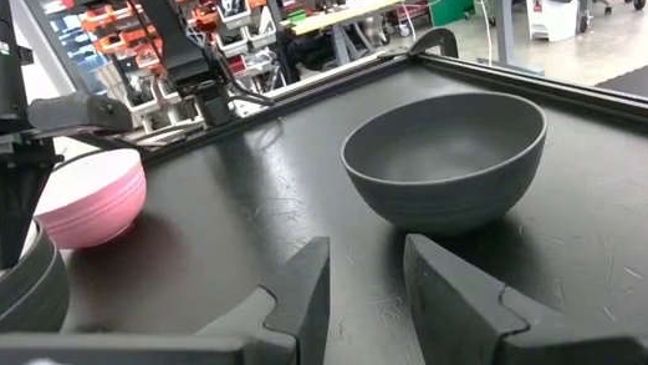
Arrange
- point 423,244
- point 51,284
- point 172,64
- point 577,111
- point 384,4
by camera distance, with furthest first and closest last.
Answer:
point 384,4, point 172,64, point 577,111, point 51,284, point 423,244

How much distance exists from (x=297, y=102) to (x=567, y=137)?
445 millimetres

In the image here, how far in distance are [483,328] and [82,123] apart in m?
0.25

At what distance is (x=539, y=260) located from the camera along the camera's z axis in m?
0.28

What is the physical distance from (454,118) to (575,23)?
11.545 feet

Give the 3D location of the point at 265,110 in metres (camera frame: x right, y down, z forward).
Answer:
(-0.102, -0.127, 0.709)

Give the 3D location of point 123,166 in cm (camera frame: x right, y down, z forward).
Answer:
(-24.7, -2.0, 49.7)

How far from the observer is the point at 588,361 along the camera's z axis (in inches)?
1.61

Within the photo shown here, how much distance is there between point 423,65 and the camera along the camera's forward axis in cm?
73.5

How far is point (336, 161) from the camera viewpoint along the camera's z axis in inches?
19.55

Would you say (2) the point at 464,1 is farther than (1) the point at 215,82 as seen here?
Yes

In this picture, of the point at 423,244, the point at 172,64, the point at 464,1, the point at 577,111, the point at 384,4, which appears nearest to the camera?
the point at 423,244

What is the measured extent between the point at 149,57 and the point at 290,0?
931 millimetres

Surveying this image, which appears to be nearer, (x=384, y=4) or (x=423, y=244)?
(x=423, y=244)

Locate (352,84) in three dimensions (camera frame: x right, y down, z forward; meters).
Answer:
(0.053, -0.180, 0.740)

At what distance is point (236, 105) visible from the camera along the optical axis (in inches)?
29.83

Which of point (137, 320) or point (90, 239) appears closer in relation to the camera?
point (137, 320)

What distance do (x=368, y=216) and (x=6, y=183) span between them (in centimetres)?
27.5

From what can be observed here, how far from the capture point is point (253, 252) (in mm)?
380

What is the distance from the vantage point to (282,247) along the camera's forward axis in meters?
0.37

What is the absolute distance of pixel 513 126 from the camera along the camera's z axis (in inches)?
12.63

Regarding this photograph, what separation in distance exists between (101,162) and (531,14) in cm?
364.1

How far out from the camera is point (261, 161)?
0.56 meters
